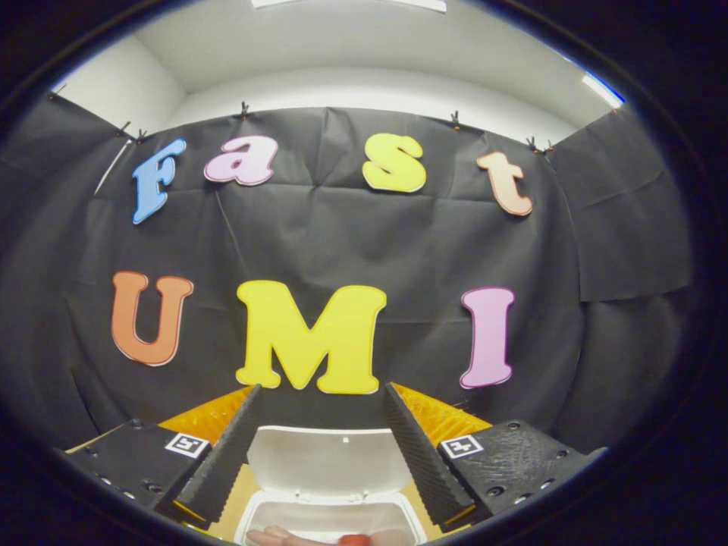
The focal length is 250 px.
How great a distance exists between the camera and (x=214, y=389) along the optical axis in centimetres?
45.2

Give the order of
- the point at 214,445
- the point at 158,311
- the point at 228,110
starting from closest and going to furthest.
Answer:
the point at 214,445, the point at 158,311, the point at 228,110

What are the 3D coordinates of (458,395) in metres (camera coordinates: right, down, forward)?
(0.261, 0.355, 0.523)

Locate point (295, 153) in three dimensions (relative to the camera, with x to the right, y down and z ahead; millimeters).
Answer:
(-193, -414, 628)

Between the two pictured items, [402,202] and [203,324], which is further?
[402,202]

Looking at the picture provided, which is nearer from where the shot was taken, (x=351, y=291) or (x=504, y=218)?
(x=351, y=291)

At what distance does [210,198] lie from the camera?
1.847 feet

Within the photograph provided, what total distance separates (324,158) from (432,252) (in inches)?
16.84

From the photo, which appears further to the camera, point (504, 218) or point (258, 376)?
point (504, 218)

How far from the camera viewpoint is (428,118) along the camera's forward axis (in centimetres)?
69.8

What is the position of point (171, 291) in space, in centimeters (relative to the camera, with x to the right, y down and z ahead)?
(-51.0, 5.2, 49.2)

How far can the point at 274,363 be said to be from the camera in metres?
0.499

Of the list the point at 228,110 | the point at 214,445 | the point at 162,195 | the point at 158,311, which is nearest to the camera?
the point at 214,445

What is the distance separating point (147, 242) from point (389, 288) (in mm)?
720

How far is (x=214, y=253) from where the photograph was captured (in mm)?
537

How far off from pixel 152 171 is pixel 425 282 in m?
0.990

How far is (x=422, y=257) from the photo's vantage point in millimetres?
607

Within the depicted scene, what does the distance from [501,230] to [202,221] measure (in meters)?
0.868

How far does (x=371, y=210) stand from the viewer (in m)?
0.614

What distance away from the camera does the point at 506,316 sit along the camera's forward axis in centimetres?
56.7

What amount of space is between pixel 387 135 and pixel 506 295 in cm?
65.3

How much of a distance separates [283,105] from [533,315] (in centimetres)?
120.6

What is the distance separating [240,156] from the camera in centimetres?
60.0
